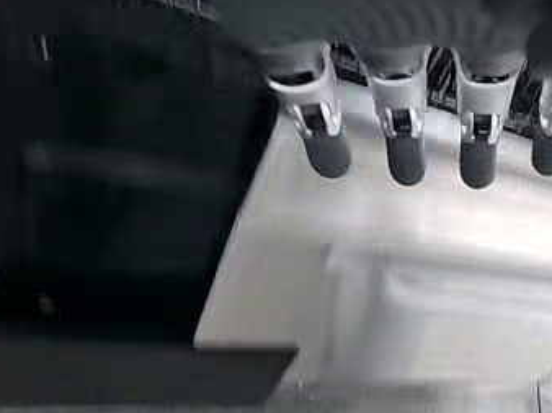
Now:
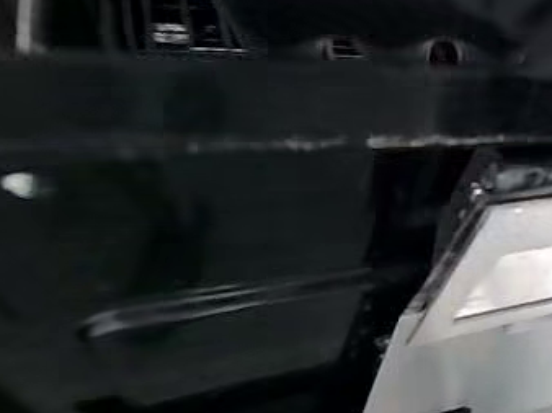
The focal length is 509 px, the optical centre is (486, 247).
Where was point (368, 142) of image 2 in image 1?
[270, 83]
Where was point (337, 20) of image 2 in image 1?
on the gripper
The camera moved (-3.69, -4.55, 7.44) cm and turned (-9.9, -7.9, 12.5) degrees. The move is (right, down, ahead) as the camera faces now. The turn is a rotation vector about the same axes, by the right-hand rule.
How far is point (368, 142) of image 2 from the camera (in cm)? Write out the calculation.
Match in image 1: (270, 83)
Lens distortion: small
Without the rotation = (270, 83) rotated by (9.9, 7.9, -12.5) degrees = (298, 37)
Shift in y = 37 - 142 = -105 px
Pixels from centre = 37 - 247 = -210 px
Depth = (focal length * move down - pixels from centre * move ahead) / shift = (509 * (-4.55) - (-210) * 7.44) / (-105) = (-2315.95 - (-1562.4)) / (-105) = -753.55 / (-105) = 7.2 cm
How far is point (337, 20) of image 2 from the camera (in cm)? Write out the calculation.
Match in image 1: it moves with the camera, so can't triangulate
Estimated depth: about 6.8 cm
